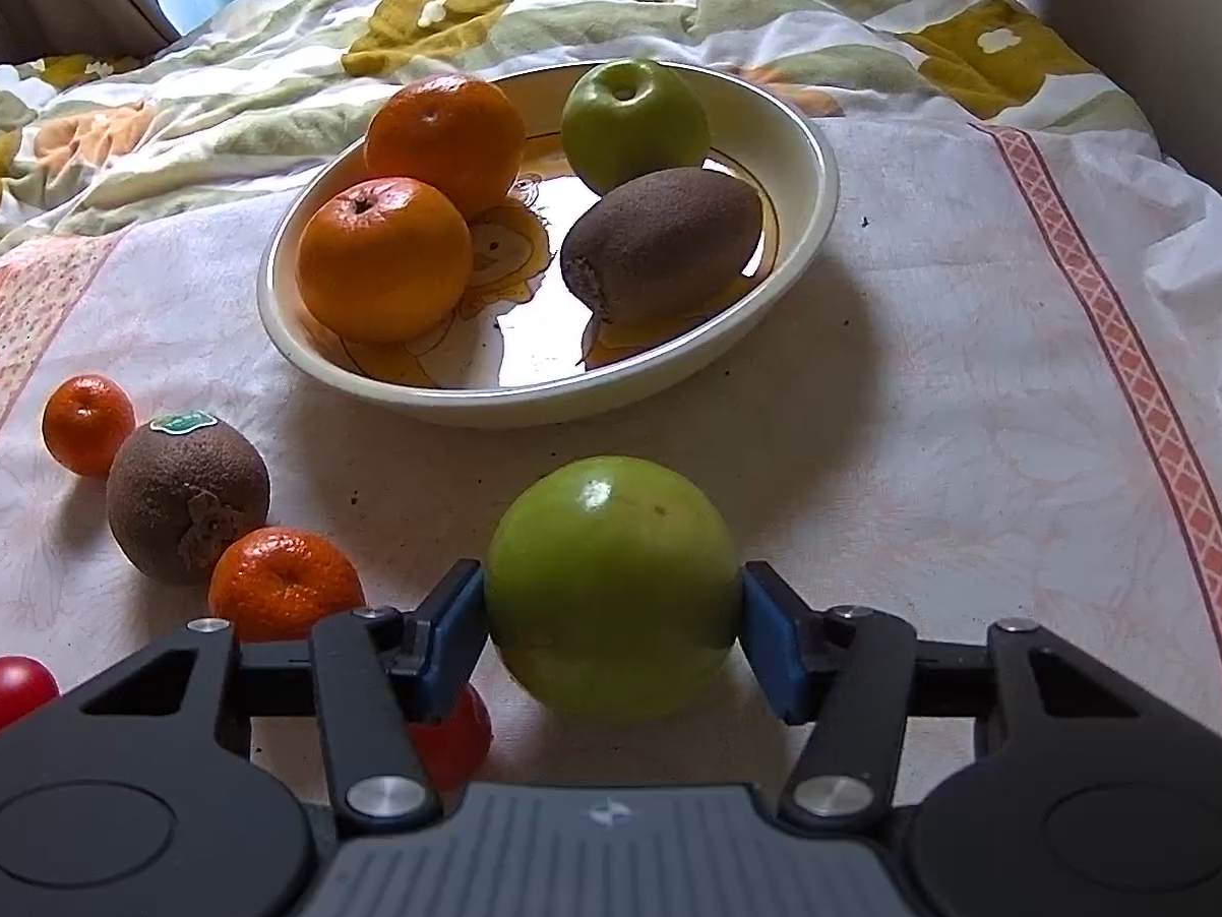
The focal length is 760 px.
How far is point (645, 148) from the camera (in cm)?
24.9
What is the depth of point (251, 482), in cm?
19.6
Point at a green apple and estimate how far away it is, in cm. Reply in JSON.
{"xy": [609, 572], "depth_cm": 11.7}
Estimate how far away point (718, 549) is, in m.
0.12
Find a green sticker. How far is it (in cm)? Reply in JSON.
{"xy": [186, 421], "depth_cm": 19.7}
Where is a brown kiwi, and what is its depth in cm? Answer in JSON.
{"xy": [660, 242], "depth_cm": 20.8}
